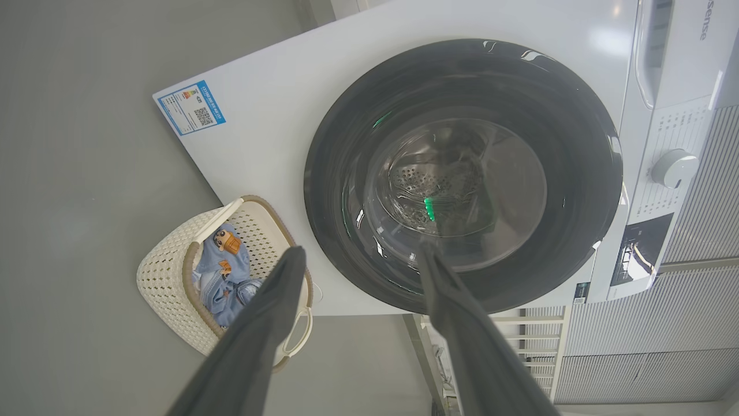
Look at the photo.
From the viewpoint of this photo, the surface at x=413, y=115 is 397 millimeters away.
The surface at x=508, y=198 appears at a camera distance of 479 millimeters.
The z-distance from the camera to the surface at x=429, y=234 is 562 millimeters.
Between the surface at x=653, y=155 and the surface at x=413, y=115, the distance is 332 millimeters.
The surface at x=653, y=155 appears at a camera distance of 372 millimeters.
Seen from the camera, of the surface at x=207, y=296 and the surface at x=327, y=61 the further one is the surface at x=207, y=296.
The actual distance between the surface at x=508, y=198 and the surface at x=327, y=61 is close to 357 millimeters.
